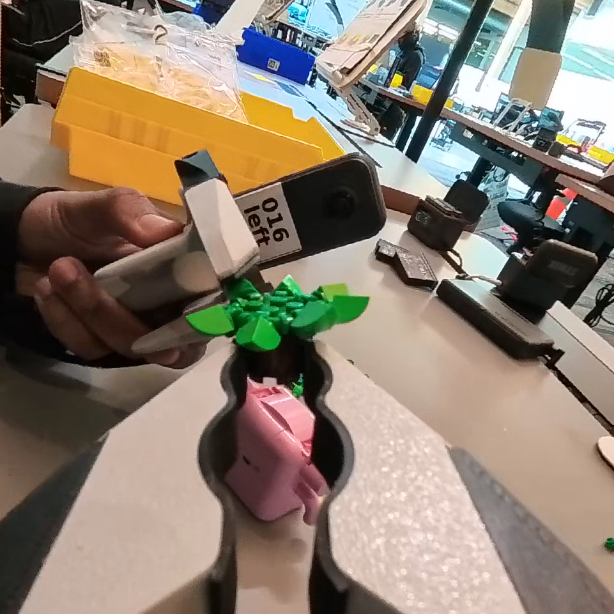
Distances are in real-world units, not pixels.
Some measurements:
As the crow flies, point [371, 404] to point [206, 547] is 47 millimeters.
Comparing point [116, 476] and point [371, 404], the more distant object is point [371, 404].
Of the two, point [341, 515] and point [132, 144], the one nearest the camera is point [341, 515].
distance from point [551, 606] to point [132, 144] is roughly 549 millimeters
